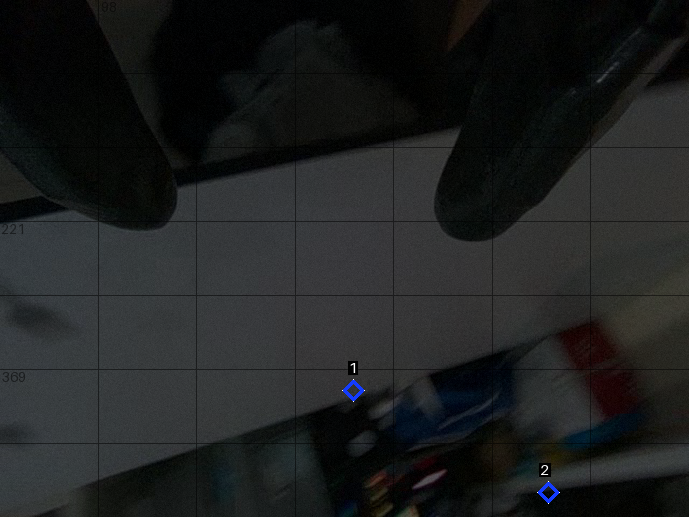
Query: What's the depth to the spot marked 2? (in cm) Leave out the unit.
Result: 110.3
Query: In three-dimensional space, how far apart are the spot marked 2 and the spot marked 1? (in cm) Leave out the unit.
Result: 67.9
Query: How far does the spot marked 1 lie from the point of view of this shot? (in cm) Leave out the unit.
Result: 80.8
